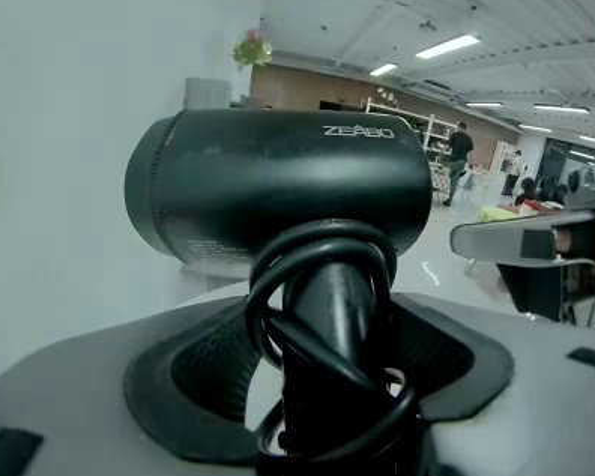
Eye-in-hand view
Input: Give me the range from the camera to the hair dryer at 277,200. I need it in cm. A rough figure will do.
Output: 10 centimetres.
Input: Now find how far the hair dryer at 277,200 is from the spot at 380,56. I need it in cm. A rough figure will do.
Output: 549 centimetres.
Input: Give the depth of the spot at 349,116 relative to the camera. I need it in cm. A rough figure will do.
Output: 10 centimetres.
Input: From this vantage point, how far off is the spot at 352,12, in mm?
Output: 2284 millimetres.
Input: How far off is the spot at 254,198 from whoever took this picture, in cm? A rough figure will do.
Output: 10 centimetres.
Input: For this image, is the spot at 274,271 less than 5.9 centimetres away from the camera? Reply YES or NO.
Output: NO.
